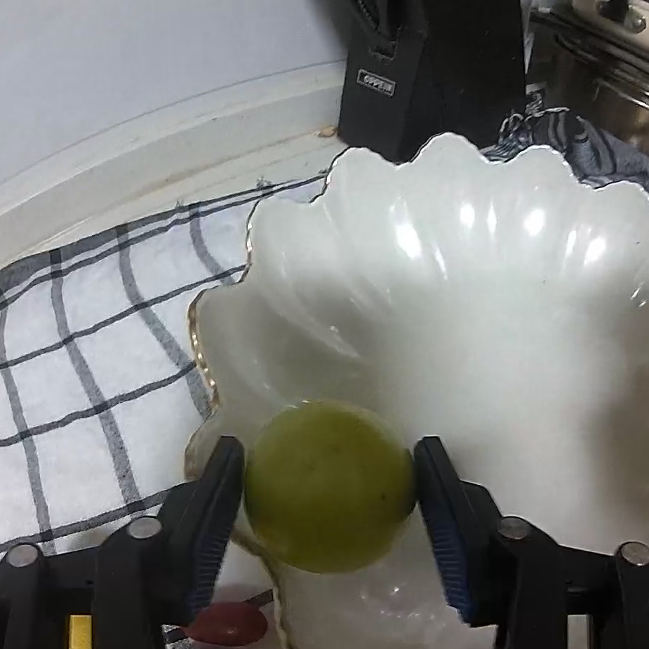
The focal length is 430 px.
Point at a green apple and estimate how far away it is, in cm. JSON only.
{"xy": [327, 476], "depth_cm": 9.1}
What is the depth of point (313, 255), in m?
0.208
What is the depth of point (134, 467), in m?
0.189
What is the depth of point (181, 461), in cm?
19.1
